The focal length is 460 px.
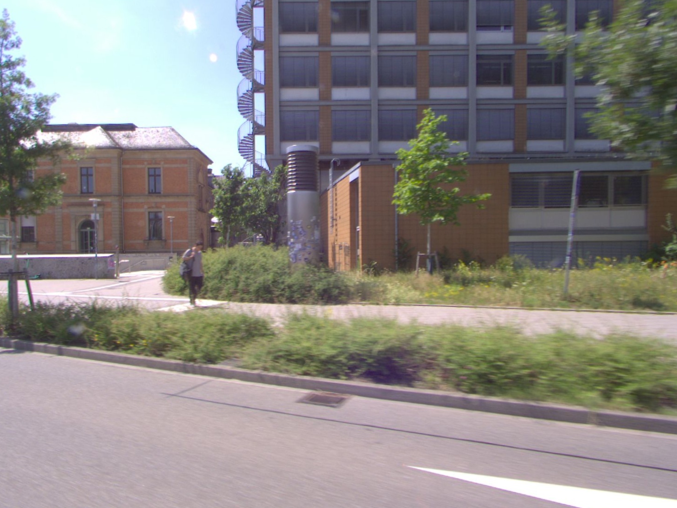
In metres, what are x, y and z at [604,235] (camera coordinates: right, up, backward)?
(11.33, 0.73, -20.36)

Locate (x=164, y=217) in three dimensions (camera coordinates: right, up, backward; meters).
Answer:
(-16.69, 3.40, -42.65)

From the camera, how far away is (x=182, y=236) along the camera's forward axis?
4279 cm

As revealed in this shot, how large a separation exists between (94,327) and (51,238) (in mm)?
41751

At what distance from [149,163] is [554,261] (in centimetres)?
3643

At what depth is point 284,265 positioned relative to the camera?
1337 centimetres

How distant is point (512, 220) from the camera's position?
2039 cm

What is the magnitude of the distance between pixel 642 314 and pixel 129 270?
1156 inches

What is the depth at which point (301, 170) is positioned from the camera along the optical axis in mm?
13049

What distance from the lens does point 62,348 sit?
23.4 ft

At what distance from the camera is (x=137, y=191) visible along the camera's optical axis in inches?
1672

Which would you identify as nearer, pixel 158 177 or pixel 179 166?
pixel 179 166

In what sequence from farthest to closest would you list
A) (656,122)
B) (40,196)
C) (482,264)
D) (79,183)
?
(79,183)
(482,264)
(40,196)
(656,122)

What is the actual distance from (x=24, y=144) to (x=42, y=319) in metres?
3.73

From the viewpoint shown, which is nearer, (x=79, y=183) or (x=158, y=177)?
(x=79, y=183)

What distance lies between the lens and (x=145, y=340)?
24.0ft

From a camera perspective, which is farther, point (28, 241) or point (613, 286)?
point (28, 241)

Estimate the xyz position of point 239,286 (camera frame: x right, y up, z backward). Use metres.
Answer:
(-2.88, -0.92, -13.03)

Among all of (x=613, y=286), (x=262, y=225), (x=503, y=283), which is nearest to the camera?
(x=613, y=286)

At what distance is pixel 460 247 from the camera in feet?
65.9

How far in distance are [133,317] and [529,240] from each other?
56.8ft

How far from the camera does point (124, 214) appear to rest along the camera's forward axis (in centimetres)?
4237

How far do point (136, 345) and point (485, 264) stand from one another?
16.1 meters
